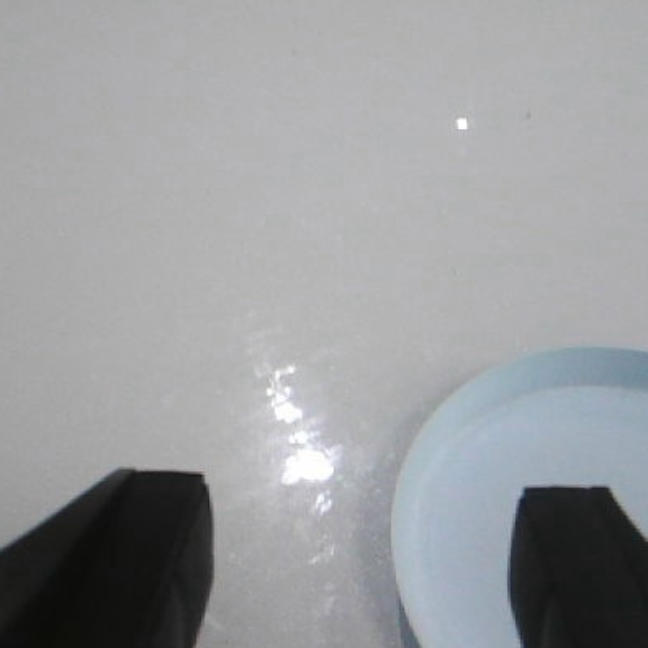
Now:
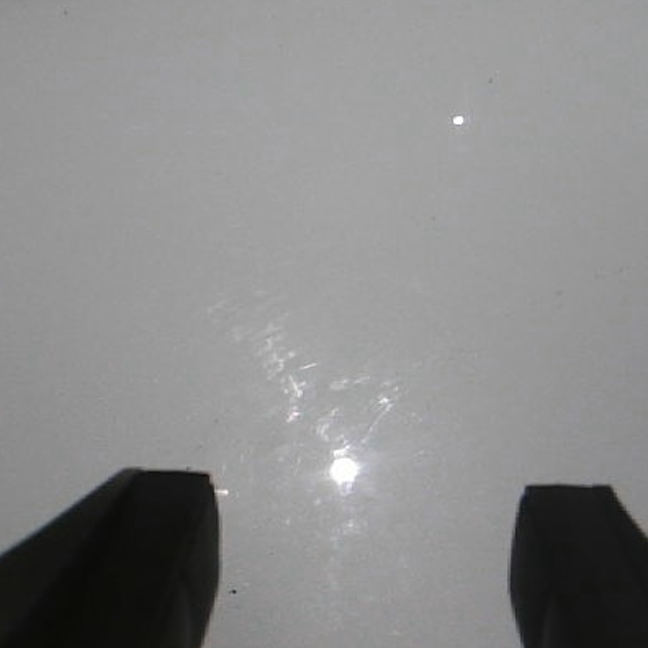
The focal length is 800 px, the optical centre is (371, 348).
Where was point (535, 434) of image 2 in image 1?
hidden
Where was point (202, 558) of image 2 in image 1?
on the gripper
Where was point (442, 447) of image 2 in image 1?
[446, 569]
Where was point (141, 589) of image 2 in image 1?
on the gripper
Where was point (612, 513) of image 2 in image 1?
on the gripper
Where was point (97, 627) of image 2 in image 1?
on the gripper
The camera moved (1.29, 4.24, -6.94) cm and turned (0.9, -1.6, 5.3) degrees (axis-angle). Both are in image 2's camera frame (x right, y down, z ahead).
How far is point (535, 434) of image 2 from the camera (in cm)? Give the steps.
Match in image 1: hidden, so can't triangulate
Depth: about 39.2 cm
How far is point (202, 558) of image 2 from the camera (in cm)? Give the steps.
Match in image 1: it moves with the camera, so can't triangulate
Depth: about 10.5 cm
